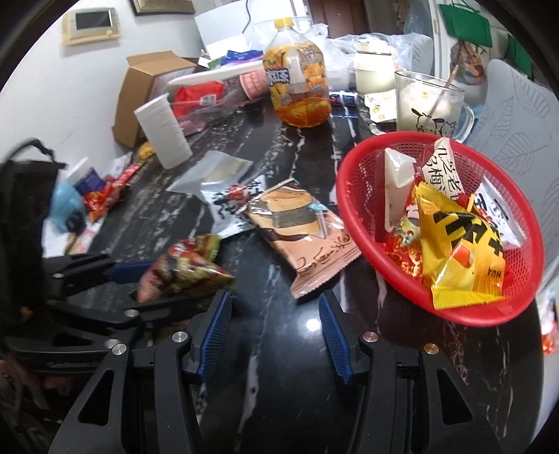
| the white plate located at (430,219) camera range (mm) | Not visible |
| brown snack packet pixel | (303,230) |
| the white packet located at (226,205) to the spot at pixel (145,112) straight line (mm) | 243 |
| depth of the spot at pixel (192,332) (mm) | 82 |
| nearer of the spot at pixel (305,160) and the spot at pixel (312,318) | spot at pixel (312,318) |
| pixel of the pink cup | Not in frame |
